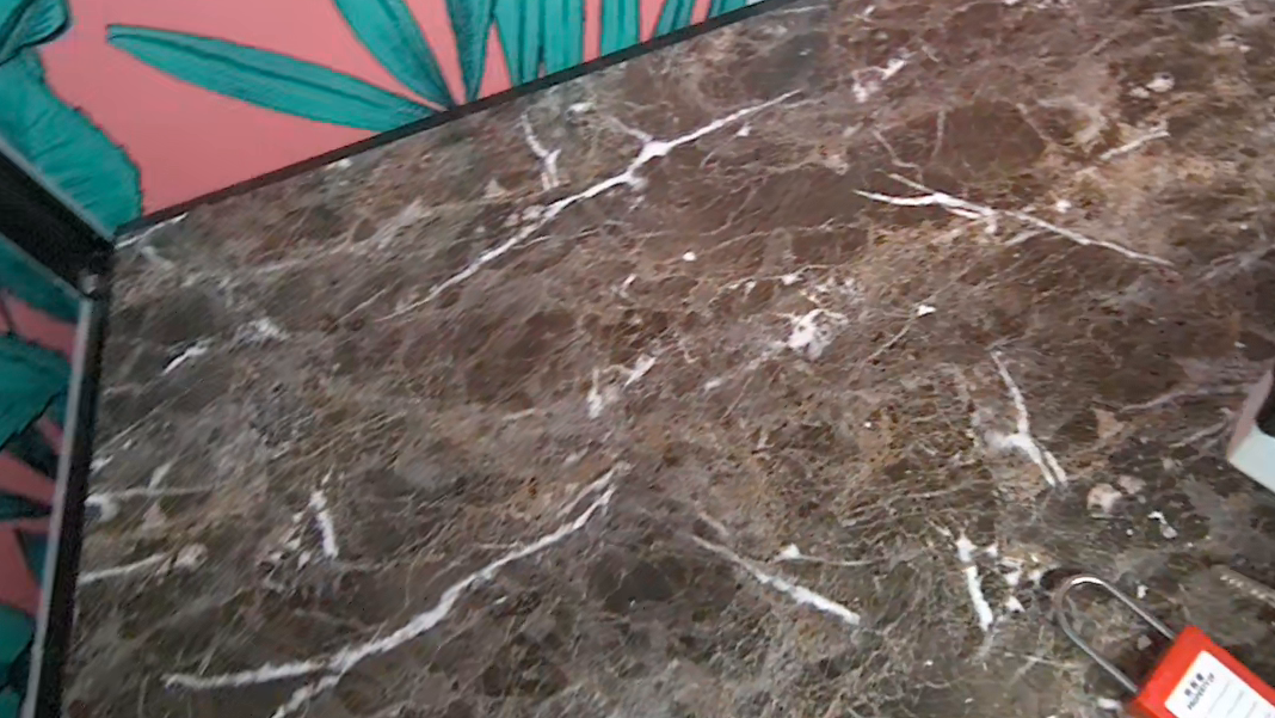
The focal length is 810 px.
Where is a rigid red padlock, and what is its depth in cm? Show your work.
Position in the image: (1218, 715)
Endpoints: (1135, 717), (1202, 633)
Size in pixels = √((1202 - 1135)² + (717 - 633)²) = 107 px
Physical size ≈ 4.1 cm
Distance = focal length × physical size / size in pixels = 810 × 4.1 / 107 = 31.0 cm
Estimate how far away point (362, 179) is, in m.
0.532
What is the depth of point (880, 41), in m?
0.532
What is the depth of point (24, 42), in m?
0.467
